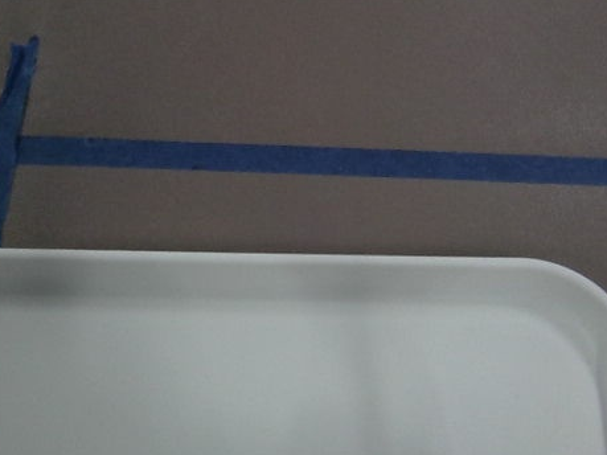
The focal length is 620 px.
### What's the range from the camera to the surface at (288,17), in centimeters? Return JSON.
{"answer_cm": 21.8}

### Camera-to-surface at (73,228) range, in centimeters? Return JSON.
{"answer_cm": 19.1}

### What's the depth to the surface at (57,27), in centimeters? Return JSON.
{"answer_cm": 21.5}

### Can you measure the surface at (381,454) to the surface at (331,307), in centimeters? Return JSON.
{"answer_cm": 4.4}

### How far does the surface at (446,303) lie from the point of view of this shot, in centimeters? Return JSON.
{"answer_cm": 18.4}

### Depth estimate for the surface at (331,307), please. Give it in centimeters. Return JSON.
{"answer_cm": 18.4}

